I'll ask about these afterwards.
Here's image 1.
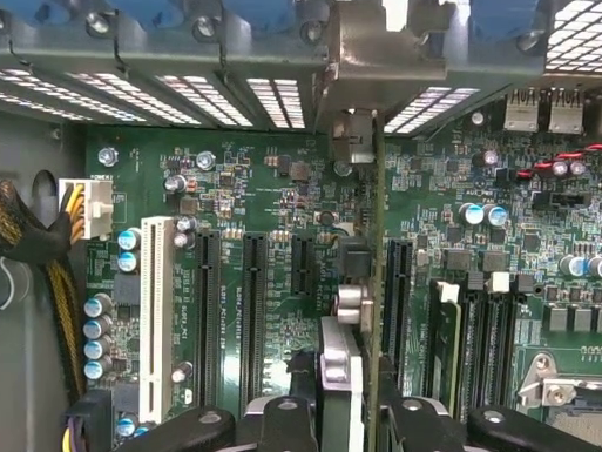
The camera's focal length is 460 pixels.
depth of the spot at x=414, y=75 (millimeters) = 89
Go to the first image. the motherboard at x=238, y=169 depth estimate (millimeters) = 200
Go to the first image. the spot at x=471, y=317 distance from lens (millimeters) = 199
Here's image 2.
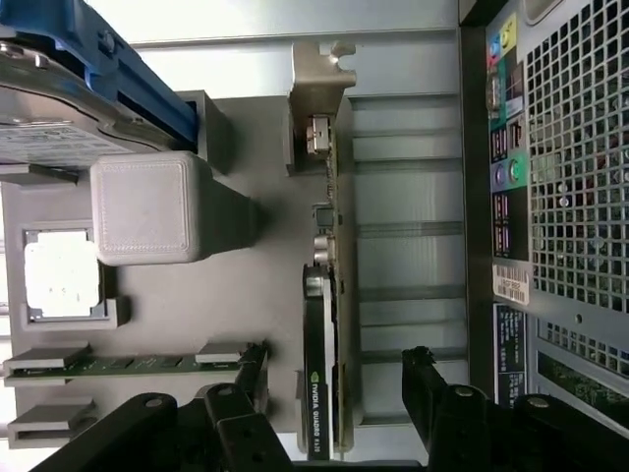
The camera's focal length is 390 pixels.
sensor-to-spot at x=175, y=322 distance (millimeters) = 241
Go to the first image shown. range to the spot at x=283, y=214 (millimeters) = 200
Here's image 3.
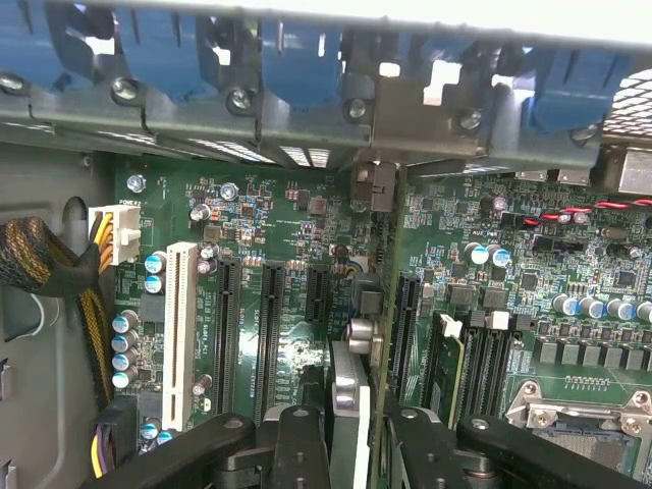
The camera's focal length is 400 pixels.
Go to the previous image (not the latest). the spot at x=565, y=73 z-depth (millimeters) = 156
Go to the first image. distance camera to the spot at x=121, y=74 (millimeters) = 102
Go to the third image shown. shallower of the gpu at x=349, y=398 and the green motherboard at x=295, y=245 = gpu
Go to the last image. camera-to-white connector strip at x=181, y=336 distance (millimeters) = 179
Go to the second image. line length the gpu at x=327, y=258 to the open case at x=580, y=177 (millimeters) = 104
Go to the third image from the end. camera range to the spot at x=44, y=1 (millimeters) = 80
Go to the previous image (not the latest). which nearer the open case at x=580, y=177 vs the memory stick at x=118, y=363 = open case
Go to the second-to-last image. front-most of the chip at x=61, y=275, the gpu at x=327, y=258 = gpu
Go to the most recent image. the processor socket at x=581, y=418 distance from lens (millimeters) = 196
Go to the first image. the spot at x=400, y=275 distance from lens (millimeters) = 193
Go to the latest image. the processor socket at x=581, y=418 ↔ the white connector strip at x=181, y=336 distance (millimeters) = 196
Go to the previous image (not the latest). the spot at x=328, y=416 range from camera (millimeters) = 167
